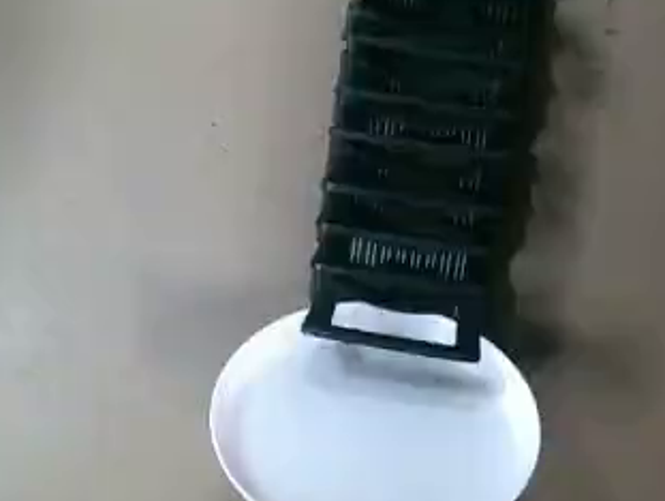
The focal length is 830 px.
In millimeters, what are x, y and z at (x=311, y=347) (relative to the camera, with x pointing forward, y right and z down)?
(521, -12, 60)

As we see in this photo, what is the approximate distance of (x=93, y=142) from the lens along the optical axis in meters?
0.567

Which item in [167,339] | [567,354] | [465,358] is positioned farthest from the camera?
[167,339]

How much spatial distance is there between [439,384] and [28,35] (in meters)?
0.347

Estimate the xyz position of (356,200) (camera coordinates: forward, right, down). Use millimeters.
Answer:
(505, 15, -30)

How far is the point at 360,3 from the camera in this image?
1.637 feet

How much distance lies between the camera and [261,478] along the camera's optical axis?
0.444 m

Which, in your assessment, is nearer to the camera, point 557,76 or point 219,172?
point 557,76

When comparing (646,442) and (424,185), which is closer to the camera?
(424,185)

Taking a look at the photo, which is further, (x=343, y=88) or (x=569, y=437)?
(x=569, y=437)

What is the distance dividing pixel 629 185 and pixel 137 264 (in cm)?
33.0

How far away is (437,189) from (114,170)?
217mm

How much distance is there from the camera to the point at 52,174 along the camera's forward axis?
575 millimetres

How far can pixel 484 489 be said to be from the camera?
43.6 cm

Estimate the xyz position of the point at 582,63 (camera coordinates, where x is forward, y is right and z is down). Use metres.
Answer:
(0.509, 0.158, -0.119)

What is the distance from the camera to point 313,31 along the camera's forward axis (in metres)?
0.533

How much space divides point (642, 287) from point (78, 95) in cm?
39.1

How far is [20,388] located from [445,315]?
305 mm

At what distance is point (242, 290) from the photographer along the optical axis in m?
0.568

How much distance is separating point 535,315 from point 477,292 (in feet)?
0.204

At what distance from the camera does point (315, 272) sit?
51.5cm

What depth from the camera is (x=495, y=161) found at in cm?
50.0

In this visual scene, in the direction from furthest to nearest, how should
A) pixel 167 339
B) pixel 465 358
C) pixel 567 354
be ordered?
pixel 167 339 → pixel 567 354 → pixel 465 358
